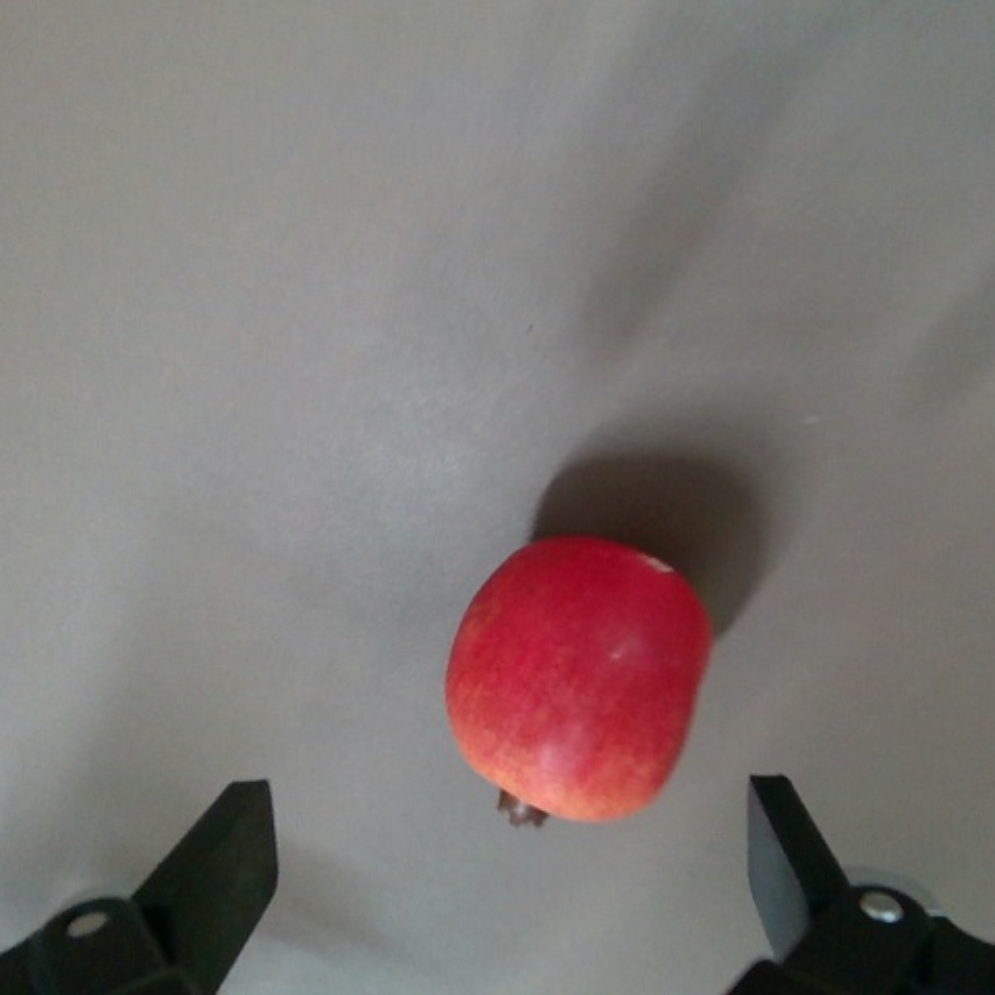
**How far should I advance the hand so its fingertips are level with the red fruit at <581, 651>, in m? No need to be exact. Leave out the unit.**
0.04

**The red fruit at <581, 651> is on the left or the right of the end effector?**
right

